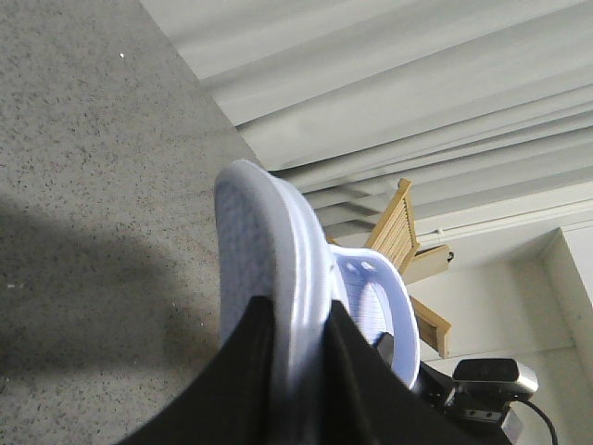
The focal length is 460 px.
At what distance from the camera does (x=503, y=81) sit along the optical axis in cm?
77.2

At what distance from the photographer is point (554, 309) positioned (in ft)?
5.168

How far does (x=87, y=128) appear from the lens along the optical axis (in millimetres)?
382

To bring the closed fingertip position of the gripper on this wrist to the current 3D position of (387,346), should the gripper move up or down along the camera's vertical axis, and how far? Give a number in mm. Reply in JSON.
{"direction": "down", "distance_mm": 64}

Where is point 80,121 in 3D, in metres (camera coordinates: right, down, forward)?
(-0.177, -0.067, 0.374)

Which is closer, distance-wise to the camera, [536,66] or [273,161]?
[536,66]

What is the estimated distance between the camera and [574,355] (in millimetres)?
1502

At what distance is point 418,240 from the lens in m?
1.376

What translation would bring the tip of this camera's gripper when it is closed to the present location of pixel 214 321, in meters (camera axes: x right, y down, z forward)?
(-0.096, 0.104, 0.418)

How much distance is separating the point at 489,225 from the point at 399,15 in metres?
0.892

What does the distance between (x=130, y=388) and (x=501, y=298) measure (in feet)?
5.115

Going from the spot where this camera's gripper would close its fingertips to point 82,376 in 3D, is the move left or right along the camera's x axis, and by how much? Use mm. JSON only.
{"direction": "left", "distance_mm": 146}

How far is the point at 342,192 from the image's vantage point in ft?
3.606

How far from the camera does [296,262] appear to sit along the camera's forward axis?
0.104 metres

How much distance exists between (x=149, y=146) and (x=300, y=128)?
388mm

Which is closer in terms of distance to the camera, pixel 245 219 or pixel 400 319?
pixel 245 219

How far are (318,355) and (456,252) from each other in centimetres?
153.3

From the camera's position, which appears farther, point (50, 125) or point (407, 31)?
point (407, 31)

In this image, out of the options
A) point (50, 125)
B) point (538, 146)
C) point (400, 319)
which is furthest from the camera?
point (538, 146)

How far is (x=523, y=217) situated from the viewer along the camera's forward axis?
4.338ft

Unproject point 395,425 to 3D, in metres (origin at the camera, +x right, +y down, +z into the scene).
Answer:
(0.014, 0.032, 0.066)

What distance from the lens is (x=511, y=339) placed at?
1.579 meters

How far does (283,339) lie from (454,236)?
4.476 ft

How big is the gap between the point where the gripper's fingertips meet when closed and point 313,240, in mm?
25

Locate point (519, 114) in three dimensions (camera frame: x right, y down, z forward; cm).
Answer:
(42.4, -17.1, 88.0)

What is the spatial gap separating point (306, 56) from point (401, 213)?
1.590 ft

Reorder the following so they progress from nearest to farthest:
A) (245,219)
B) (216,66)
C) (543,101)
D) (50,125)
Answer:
(245,219), (50,125), (216,66), (543,101)
